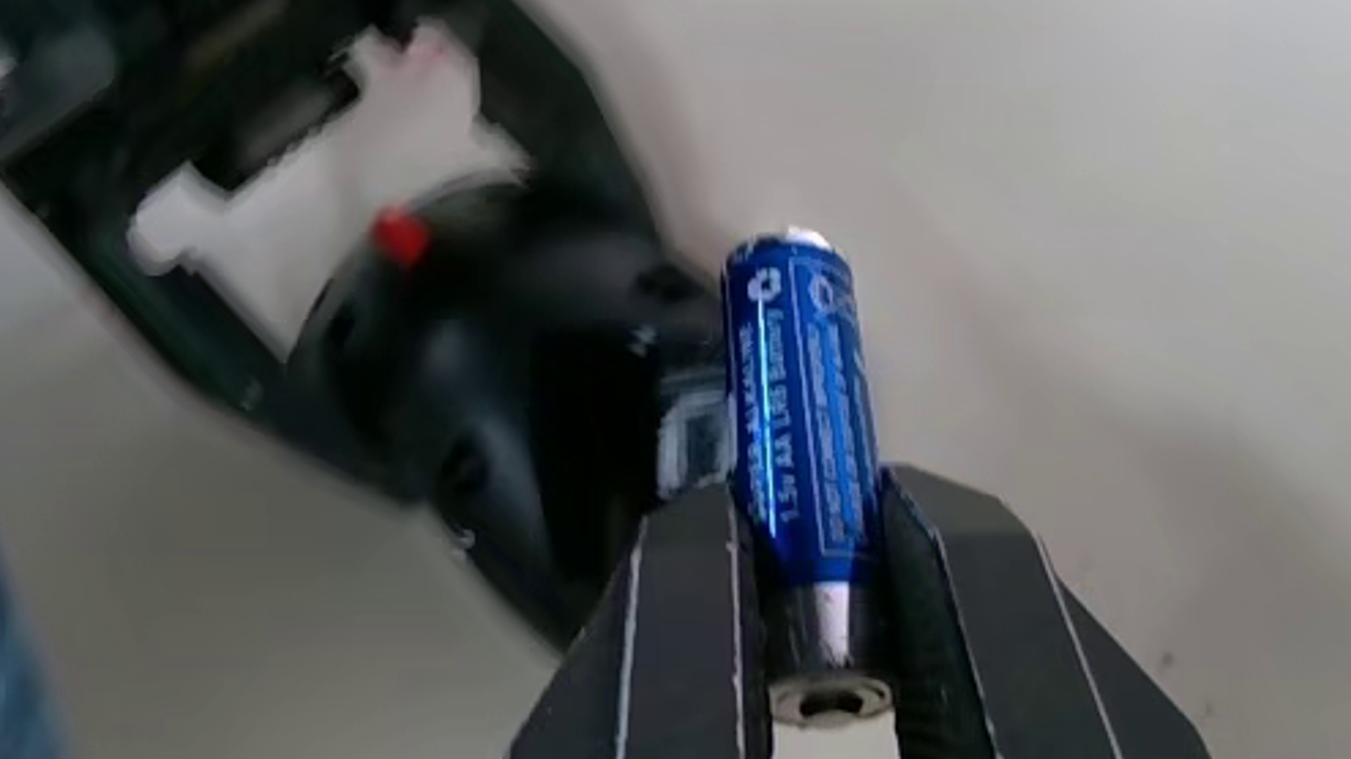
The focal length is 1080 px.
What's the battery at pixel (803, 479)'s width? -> 1.3 centimeters
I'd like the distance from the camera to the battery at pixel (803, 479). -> 9.4 centimeters
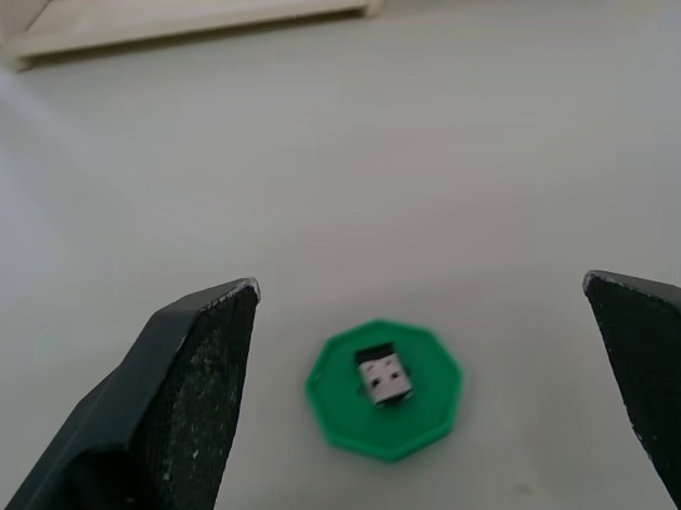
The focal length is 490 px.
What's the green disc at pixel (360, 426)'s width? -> 4.8 centimeters
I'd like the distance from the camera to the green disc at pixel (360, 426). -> 14.9 centimeters
